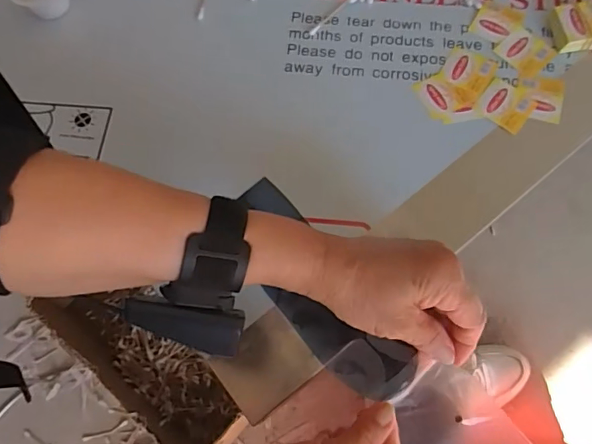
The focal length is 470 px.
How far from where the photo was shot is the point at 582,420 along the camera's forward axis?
0.734 m

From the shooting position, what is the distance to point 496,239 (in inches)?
32.20

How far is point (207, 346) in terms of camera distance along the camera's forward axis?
29.2cm

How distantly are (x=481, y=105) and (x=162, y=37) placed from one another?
11.66 inches

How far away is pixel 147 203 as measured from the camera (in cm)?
25.2

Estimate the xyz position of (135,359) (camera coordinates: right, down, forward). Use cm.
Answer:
(-24.3, 20.8, 72.6)

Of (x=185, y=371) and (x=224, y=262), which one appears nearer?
(x=224, y=262)

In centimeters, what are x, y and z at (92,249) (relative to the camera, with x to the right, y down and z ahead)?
(-10.3, 1.4, 24.3)

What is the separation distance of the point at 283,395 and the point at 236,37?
0.316 meters

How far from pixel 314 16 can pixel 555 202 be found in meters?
0.675

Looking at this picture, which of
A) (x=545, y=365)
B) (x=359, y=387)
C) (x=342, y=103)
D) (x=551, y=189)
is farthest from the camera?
(x=551, y=189)

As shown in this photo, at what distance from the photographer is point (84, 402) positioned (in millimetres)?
772

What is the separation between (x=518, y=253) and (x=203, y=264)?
705 mm

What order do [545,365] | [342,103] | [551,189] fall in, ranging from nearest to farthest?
[342,103]
[545,365]
[551,189]

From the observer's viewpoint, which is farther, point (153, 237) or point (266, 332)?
point (266, 332)

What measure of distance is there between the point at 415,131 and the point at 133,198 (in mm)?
257

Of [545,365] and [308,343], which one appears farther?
[545,365]

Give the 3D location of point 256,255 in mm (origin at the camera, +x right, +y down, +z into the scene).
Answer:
(-22, 19, 267)

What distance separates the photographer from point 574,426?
732 millimetres

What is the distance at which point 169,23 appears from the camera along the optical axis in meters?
0.452

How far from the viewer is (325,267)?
275 millimetres

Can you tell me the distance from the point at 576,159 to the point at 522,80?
0.573m

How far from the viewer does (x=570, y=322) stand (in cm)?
77.4
